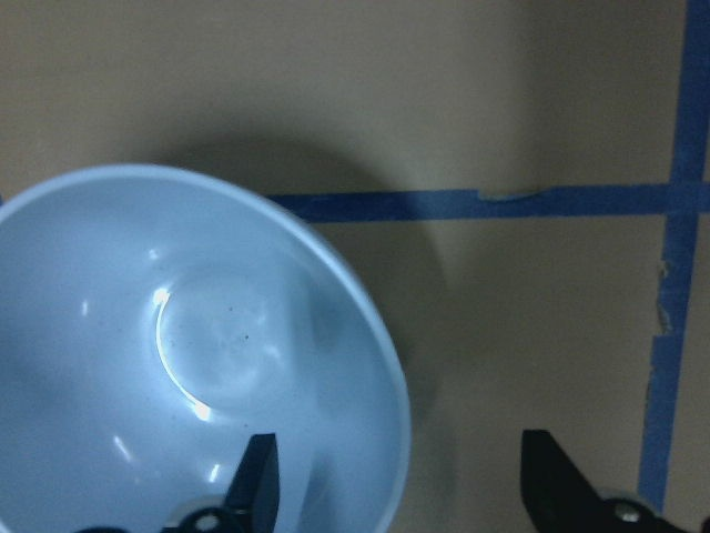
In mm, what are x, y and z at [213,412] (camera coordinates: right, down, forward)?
(-55, 55, 195)

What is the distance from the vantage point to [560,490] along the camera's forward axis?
0.119 m

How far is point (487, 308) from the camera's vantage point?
180 millimetres

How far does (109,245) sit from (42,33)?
0.078 meters

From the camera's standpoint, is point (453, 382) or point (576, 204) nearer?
point (576, 204)

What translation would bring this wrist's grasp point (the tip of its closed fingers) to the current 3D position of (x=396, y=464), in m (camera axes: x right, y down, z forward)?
(-0.002, -0.004, -0.021)

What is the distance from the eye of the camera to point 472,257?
0.579ft

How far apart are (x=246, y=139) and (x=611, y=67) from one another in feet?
0.388

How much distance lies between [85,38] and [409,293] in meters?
0.140

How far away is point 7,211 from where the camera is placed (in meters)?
0.131

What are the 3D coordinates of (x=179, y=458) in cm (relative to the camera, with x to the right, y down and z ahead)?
(-6.7, 7.0, 19.1)

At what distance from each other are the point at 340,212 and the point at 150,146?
0.230 feet

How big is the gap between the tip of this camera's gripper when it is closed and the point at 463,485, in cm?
5.5

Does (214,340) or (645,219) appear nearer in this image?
(645,219)

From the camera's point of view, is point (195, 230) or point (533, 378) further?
point (533, 378)

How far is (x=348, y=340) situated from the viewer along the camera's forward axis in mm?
168

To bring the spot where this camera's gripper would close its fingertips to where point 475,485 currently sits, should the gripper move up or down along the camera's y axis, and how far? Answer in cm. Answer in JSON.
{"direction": "down", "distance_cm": 2.6}

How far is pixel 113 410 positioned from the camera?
7.42 inches

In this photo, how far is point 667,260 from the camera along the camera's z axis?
0.170m

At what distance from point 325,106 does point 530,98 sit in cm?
6.6

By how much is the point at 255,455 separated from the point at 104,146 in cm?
12.0

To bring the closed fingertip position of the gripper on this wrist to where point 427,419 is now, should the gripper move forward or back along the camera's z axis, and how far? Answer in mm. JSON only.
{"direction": "forward", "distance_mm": 33}

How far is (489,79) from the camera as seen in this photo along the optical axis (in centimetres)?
16.2

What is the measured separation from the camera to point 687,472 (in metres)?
0.188

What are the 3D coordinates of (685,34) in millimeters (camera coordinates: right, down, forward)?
(98, -70, 153)
